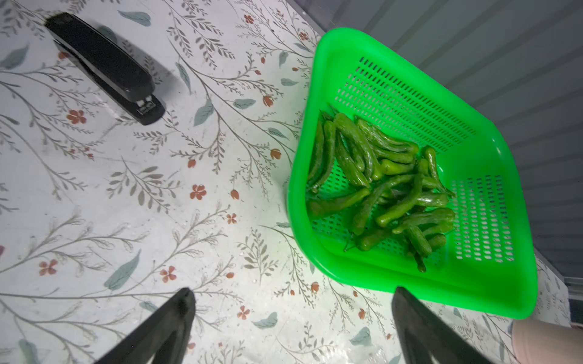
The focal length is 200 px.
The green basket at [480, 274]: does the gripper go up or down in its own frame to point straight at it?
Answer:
Down
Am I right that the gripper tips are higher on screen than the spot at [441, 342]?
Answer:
Yes
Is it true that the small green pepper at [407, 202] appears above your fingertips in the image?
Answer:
Yes
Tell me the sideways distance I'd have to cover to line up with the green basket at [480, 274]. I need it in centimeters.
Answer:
Right 28.8 cm
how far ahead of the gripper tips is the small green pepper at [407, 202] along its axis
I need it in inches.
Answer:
7.6 in
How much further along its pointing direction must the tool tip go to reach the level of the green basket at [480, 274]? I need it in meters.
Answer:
0.153 m
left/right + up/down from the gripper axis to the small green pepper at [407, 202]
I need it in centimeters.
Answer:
Right 17.2 cm and down 7.3 cm
